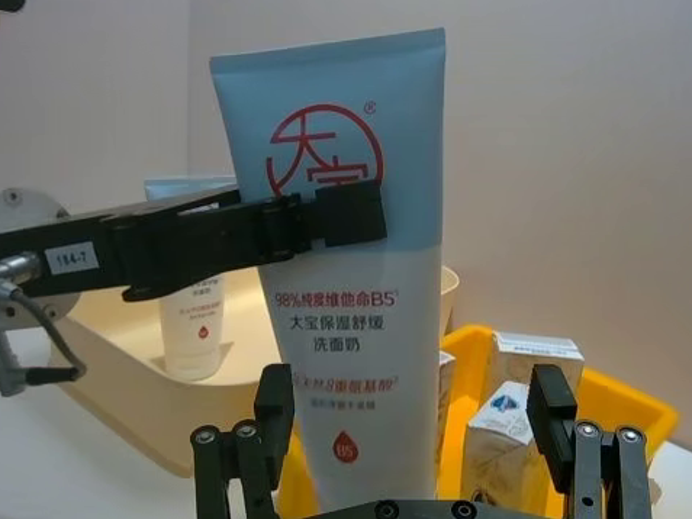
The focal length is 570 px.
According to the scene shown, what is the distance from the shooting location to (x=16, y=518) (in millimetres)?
355

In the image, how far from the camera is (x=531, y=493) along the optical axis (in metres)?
0.310

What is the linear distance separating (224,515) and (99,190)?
76.6cm

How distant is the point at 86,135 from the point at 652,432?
0.737 metres

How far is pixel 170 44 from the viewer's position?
0.832 metres

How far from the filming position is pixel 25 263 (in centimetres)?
19.9

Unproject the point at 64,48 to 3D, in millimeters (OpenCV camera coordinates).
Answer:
(-342, -257, 713)

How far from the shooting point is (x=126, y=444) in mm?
418

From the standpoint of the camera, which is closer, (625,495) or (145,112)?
(625,495)

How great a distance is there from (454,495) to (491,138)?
33.3 centimetres

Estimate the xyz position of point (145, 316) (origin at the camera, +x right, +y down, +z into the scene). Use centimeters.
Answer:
(-20.1, 5.8, 58.5)

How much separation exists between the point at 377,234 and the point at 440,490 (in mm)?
287

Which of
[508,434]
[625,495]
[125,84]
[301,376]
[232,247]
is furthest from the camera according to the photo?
[125,84]

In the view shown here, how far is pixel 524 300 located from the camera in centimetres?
56.1

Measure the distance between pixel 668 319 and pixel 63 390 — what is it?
1.657 ft

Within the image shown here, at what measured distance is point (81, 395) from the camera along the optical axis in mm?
459

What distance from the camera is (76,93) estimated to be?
0.744 m

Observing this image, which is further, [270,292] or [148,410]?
[148,410]

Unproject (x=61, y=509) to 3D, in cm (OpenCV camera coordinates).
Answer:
(-17.8, 15.7, 36.2)

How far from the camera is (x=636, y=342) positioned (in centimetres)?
49.0

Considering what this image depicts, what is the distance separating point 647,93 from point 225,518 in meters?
0.457

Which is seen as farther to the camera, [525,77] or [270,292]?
[525,77]

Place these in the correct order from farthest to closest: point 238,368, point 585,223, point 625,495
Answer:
point 238,368 > point 585,223 > point 625,495
